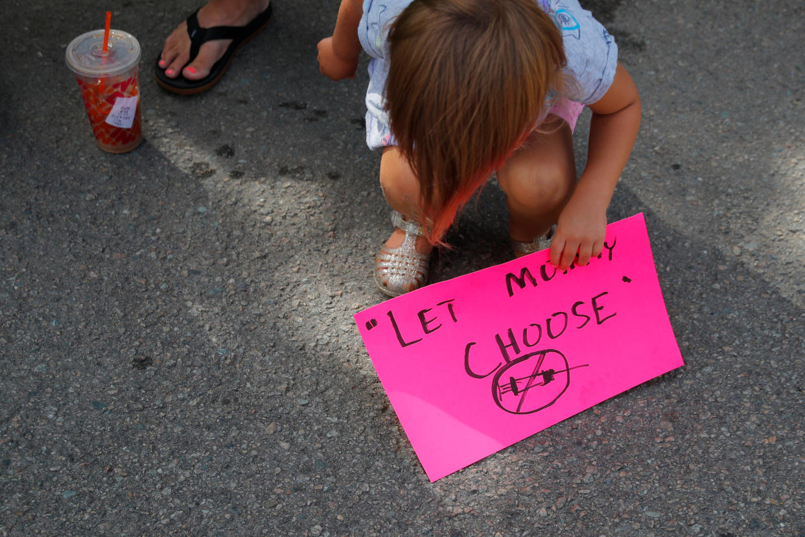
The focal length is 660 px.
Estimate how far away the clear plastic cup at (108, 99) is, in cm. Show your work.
Edges: (103, 29), (104, 150)
Physical span ≈ 24.6 cm
Span in pixels = √((104 − 103)² + (150 − 29)²) = 121 px
Distance = focal length × physical span ÷ span in pixels = 660 × 24.6 ÷ 121 = 134.2 cm
